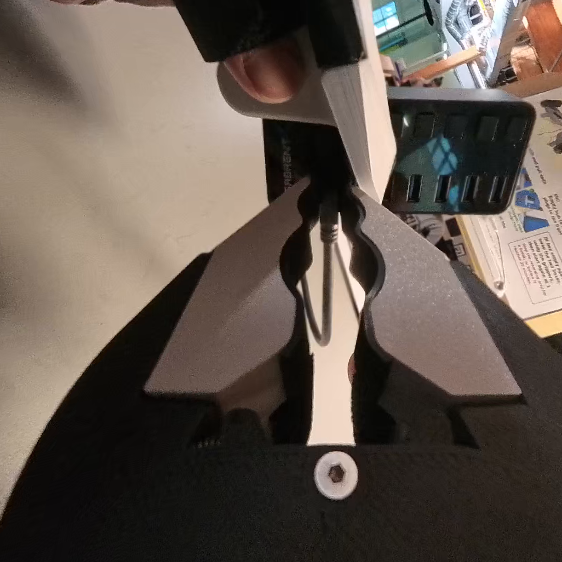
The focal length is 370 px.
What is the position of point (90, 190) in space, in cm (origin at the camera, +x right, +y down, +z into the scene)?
(-7.2, -3.7, 15.3)

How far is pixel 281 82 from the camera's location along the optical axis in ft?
0.355

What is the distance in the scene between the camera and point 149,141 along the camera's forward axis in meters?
0.190

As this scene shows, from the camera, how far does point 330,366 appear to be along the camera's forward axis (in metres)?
0.312

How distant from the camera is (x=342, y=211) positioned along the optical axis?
12.8cm

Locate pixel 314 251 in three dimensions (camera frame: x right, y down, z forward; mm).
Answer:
(35, -31, 353)

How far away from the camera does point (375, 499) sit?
0.173 feet

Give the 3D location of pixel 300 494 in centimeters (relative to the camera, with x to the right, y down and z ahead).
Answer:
(0.3, 2.7, 5.4)

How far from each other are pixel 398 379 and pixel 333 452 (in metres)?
0.020

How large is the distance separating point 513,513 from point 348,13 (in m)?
0.107

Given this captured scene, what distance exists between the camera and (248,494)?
5.5cm

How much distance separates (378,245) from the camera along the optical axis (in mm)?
98

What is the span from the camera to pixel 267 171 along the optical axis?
15.1 centimetres

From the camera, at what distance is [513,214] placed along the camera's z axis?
44.4 cm
